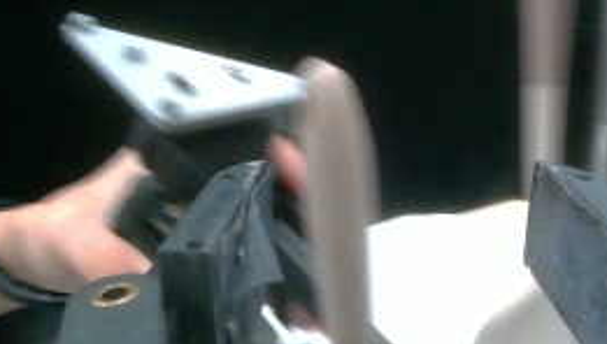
<question>Which one is farther, camera-wise: point (401, 96) or point (405, 328)? Return JSON.</question>
<answer>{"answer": "point (401, 96)"}</answer>
<question>quick q: point (208, 301) farther from cam than point (131, 61)? Return JSON.</question>
<answer>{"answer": false}</answer>
<question>How far is point (94, 307) away from point (401, 96)? In centimeters, please. No need to be exact. Return JSON.</question>
<answer>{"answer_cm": 98}</answer>
<question>Estimate the distance from the camera to point (431, 205). In centimeters, please. No need to be exact. Return JSON.</question>
<answer>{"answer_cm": 110}</answer>
<question>Tell me the distance from the camera to point (484, 1). In centimeters, please. No need to be exact. Return JSON.</question>
<answer>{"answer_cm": 99}</answer>
<question>Quick one: depth of point (94, 307)? In centimeters, please. No need to be exact. Return JSON.</question>
<answer>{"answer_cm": 6}</answer>
